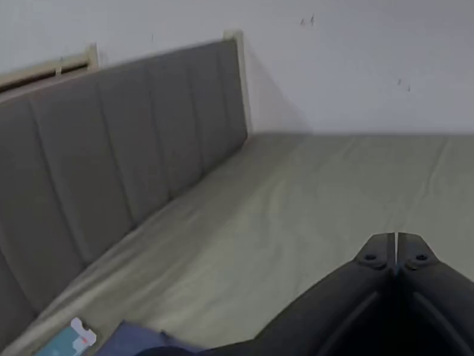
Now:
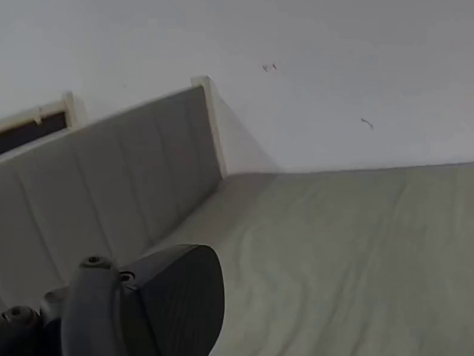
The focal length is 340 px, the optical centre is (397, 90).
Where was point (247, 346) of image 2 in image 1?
[274, 309]
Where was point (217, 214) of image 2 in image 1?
[243, 170]
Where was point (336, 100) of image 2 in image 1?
[373, 61]
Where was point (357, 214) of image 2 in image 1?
[393, 176]
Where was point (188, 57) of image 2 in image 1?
[221, 10]
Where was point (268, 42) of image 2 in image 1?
out of view
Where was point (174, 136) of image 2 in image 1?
[203, 88]
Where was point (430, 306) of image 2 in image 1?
out of view
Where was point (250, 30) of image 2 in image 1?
out of view
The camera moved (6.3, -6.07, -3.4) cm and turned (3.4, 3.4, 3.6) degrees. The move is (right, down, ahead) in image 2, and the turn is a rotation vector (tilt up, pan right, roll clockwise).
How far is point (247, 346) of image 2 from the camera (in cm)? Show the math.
In image 1: (274, 309)
Lens distortion: too large to triangulate
Depth by eye: about 42.9 cm
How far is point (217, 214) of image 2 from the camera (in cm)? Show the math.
In image 1: (243, 170)
Lens distortion: too large to triangulate
Depth by eye: about 88.9 cm
